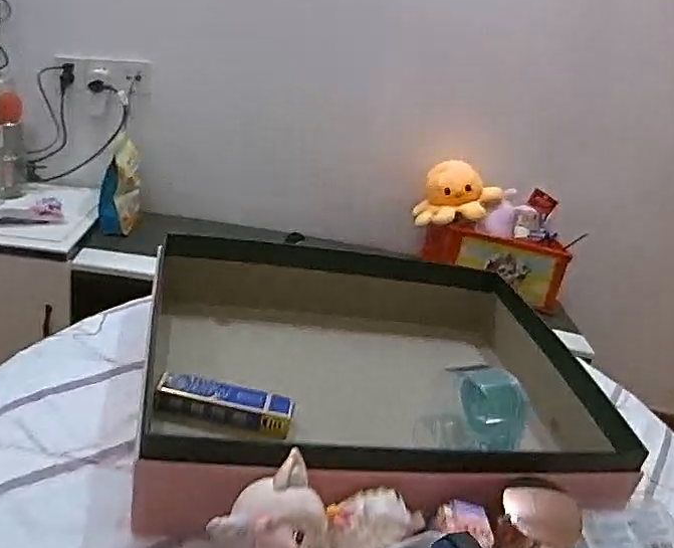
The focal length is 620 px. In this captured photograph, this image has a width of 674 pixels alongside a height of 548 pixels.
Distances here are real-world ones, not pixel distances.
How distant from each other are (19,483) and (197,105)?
4.306 feet

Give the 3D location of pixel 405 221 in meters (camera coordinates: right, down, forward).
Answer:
(0.180, -0.136, 1.601)

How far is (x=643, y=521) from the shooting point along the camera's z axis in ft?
0.989

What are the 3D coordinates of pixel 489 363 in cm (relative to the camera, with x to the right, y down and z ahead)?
(12.4, 6.7, 48.4)

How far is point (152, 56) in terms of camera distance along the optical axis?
139.6 cm

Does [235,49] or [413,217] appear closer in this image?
[235,49]

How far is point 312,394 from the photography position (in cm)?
39.0

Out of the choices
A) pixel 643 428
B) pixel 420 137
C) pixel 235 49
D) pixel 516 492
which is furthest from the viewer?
pixel 420 137

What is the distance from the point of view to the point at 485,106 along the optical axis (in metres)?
1.503

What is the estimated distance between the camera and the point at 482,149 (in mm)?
1542

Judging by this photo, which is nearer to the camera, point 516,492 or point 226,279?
point 516,492

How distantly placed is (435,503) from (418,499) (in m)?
0.010

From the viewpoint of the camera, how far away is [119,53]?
1387 mm

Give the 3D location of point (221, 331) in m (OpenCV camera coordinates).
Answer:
(-0.082, 0.041, 0.436)

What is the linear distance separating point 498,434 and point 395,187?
1.279m

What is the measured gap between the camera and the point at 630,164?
1.573m

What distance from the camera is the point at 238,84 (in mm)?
1442

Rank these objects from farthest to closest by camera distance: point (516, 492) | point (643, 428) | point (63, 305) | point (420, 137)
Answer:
point (420, 137) → point (63, 305) → point (643, 428) → point (516, 492)

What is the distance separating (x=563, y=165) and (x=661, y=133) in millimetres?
337

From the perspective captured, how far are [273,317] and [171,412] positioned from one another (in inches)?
5.97

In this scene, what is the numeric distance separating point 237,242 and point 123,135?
3.440ft

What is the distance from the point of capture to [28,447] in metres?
0.284
